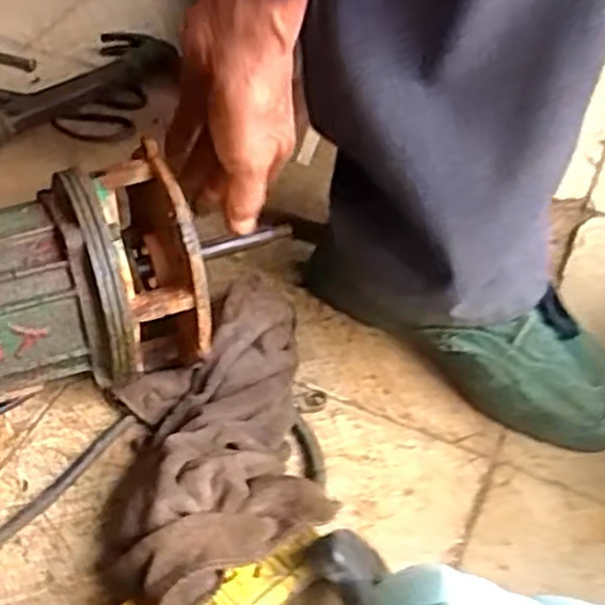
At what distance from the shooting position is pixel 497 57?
466 millimetres

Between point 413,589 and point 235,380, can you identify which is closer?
point 413,589

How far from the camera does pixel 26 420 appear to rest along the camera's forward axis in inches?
20.42

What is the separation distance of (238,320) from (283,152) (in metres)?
0.13

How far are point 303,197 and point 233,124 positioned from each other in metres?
0.25

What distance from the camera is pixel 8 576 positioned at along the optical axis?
0.43 meters

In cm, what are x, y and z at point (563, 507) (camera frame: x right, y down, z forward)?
(17.2, 14.1, 53.5)

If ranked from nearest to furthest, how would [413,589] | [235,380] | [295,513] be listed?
[413,589] < [295,513] < [235,380]

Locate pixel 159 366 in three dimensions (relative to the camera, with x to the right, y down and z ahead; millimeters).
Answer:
(-107, 48, 555)

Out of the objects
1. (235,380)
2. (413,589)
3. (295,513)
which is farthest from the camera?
(235,380)

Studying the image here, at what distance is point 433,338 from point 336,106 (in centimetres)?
18.1

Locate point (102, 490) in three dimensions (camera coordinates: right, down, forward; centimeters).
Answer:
(-13.7, 12.9, 49.2)

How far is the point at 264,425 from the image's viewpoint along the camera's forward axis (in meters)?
0.51

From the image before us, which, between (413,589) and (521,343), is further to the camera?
(521,343)

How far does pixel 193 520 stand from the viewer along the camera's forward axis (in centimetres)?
41.7

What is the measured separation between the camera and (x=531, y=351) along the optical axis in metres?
0.55

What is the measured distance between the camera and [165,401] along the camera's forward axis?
534mm

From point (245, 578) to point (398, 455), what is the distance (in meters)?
0.16

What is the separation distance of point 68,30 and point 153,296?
0.55m

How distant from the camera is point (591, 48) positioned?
456 millimetres

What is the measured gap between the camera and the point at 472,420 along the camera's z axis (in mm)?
575

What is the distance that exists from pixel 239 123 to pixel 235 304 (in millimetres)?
153

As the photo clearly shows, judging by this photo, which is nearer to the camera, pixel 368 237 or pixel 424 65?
pixel 424 65
